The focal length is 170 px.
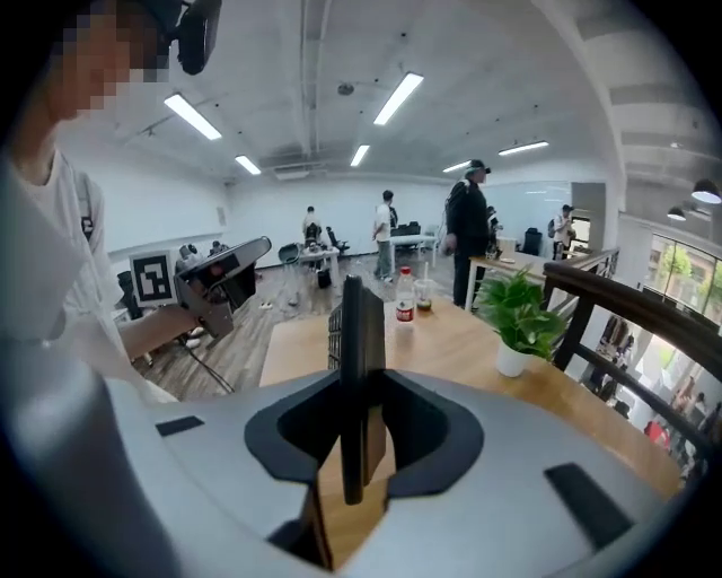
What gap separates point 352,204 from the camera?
496.7cm

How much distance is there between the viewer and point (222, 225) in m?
3.50

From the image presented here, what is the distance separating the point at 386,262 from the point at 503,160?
498.7 cm

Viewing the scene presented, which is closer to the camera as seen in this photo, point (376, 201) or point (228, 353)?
point (228, 353)

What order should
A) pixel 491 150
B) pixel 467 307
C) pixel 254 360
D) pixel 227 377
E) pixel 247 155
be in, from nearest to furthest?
pixel 227 377 → pixel 254 360 → pixel 467 307 → pixel 247 155 → pixel 491 150

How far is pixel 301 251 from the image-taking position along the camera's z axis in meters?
2.47

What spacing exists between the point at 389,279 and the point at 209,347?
129.91 inches

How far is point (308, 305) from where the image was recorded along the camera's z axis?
8.658 ft

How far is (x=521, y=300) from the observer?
30.5 cm

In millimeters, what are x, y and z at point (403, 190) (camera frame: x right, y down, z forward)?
(1361, -3294, 5323)

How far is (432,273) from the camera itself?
3.77 m

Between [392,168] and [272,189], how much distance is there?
3734 mm

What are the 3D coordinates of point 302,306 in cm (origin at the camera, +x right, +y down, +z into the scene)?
(-96.1, 32.4, 259.4)

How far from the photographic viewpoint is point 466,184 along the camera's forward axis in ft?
4.59

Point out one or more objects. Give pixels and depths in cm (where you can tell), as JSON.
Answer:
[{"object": "calculator", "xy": [361, 329]}, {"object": "table", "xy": [452, 350], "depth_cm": 48.9}]

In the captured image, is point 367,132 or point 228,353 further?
point 367,132

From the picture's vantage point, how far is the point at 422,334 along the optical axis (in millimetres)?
585

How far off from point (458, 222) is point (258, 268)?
503.1 centimetres
